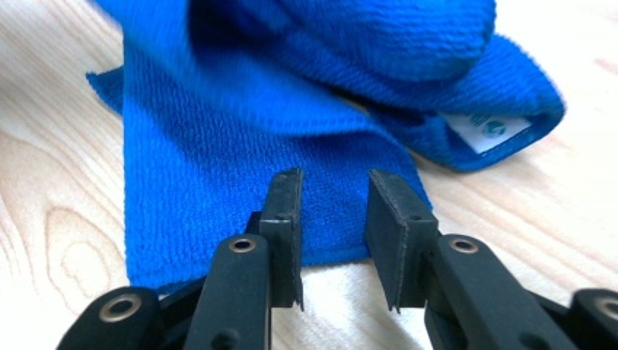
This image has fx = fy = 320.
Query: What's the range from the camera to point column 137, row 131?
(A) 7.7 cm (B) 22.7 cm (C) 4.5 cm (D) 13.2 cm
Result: (D) 13.2 cm
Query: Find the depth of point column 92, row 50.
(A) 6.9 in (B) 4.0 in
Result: (A) 6.9 in
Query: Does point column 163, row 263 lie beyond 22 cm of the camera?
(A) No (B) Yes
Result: (A) No
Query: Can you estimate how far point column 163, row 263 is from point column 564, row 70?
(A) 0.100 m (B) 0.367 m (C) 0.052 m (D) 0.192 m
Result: (D) 0.192 m
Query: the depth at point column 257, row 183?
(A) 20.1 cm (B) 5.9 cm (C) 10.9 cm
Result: (C) 10.9 cm
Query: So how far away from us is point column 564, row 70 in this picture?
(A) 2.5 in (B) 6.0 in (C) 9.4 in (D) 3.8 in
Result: (B) 6.0 in
